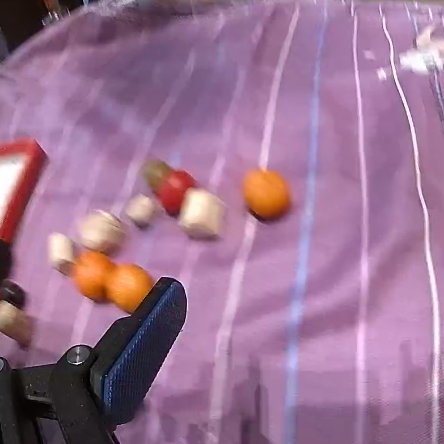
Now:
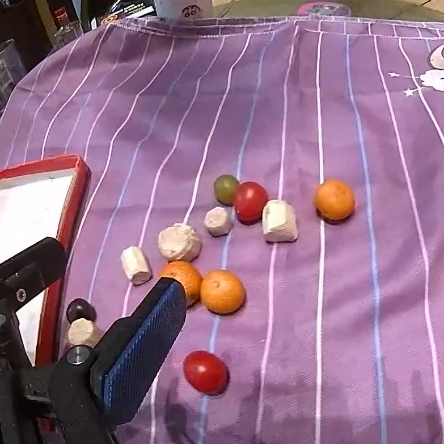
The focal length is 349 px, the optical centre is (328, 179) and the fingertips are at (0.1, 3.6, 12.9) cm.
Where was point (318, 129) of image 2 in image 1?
[268, 112]
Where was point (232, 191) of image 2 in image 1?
[163, 180]
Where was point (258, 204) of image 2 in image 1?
[179, 196]
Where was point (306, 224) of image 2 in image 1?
[234, 219]
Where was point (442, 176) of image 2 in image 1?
[405, 170]
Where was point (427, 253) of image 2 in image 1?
[368, 264]
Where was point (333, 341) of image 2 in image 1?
[241, 356]
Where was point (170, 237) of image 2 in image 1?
[93, 227]
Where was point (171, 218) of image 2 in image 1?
[103, 206]
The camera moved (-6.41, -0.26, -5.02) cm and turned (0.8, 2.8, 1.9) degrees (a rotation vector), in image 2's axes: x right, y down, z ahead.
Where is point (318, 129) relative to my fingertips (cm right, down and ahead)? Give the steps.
Match in image 1: (268, 112)
Lens distortion: small
With the camera's turn undone = (268, 112) rotated by (-0.8, -2.8, -1.9) degrees = (248, 119)
Shift in x = 248 - 318 = -70 px
Pixels from centre = 248 - 328 = -80 px
Depth = (focal length * move right - pixels from centre * move ahead) / shift = (349 * (-6.41) - (-80) * (-5.02)) / (-70) = (-2237.09 - 401.6) / (-70) = -2638.69 / (-70) = 37.7 cm
Right of the camera = (x - centre x) * depth / focal length = (318 - 328) * 37.7 / 349 = -1.1 cm
Down from the camera = (y - centre y) * depth / focal length = (129 - 179) * 37.7 / 349 = -5.4 cm
From the fingertips = (right, down, depth) - fingertips = (-1.1, -5.4, 37.7) - (0.1, 3.6, 12.9) = (-1.2, -9.0, 24.8) cm
Between the fingers? no
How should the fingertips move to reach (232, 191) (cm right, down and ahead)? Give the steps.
Match in image 1: (163, 180)
Lens distortion: too large to triangulate
Depth by eye: about 30.8 cm
Right of the camera: about -8.7 cm
Down from the camera: about 1.1 cm
From the fingertips = (right, down, depth) - fingertips = (-8.7, 1.1, 30.8) - (0.1, 3.6, 12.9) = (-8.8, -2.5, 17.9) cm
Between the fingers? no
